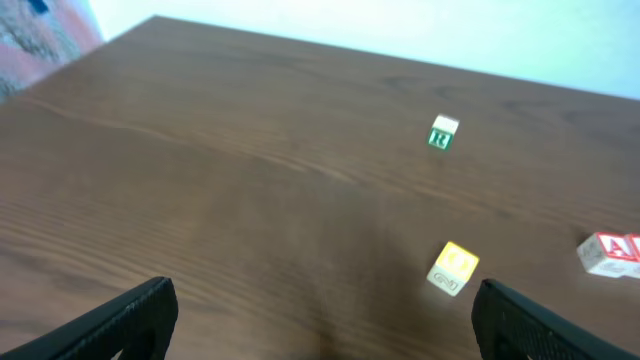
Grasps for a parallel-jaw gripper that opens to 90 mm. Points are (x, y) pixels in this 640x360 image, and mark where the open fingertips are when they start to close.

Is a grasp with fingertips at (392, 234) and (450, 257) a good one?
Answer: No

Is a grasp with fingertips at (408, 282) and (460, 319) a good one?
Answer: No

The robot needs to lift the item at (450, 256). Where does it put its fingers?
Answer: [[423, 257], [474, 289]]

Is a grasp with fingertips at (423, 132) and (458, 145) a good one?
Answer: Yes

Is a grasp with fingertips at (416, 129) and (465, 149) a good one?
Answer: Yes

